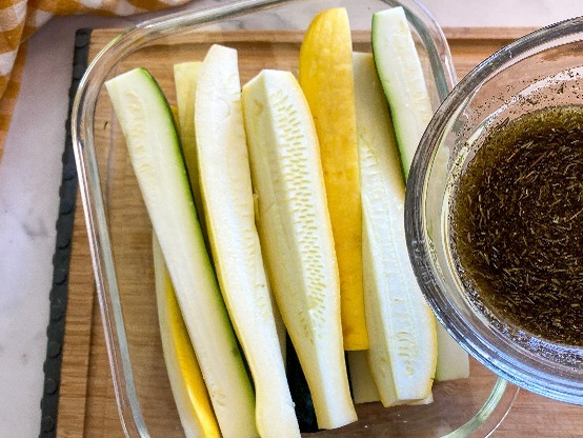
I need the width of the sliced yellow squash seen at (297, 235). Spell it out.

Thirty millimetres.

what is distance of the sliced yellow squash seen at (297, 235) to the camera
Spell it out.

Five hundred sixty-nine millimetres.

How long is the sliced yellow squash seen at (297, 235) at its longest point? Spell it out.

One hundred sixty-two millimetres.

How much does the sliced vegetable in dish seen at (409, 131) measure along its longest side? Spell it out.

One hundred seventy millimetres.

